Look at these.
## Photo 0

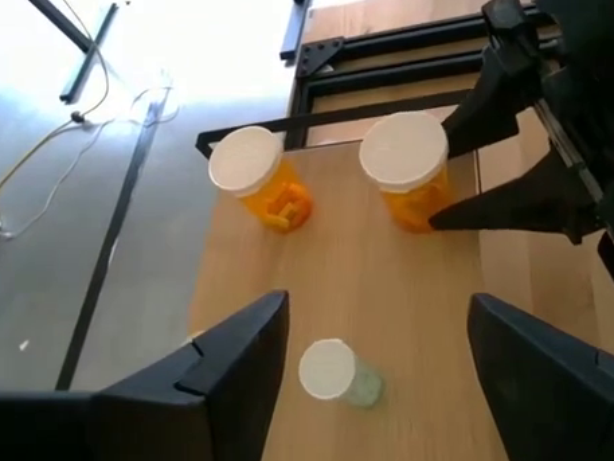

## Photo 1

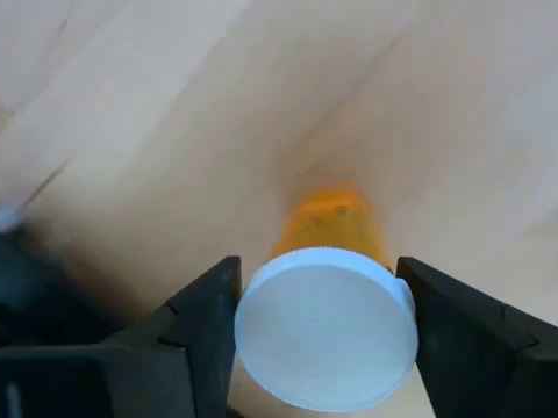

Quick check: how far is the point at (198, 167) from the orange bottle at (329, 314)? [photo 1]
0.09 m.
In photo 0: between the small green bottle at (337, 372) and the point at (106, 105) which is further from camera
The point at (106, 105).
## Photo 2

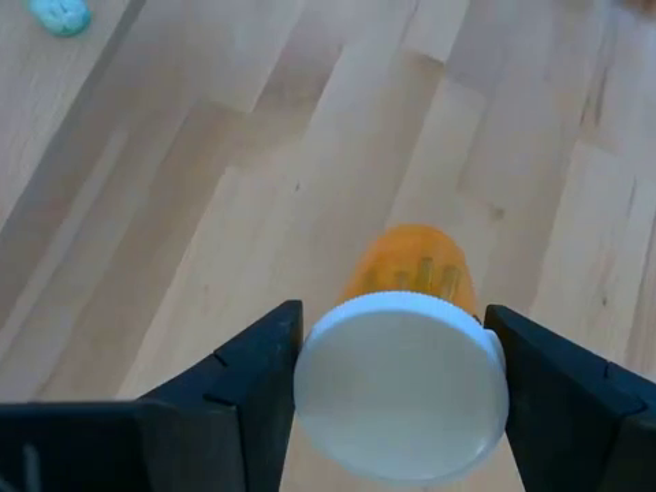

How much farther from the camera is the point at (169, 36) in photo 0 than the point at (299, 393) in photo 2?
2.22 m.
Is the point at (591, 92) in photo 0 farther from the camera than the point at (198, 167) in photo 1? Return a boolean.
True
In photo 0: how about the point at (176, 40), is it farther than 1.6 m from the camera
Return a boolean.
True
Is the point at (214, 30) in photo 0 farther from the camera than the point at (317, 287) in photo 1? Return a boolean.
True
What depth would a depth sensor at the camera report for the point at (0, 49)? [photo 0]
2.92 m.
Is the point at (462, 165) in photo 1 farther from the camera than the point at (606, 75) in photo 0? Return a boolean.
False
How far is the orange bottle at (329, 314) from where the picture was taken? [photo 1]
0.09 m.
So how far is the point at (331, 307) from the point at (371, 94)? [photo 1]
0.09 m.
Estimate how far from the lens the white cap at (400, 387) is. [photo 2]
0.09 m.
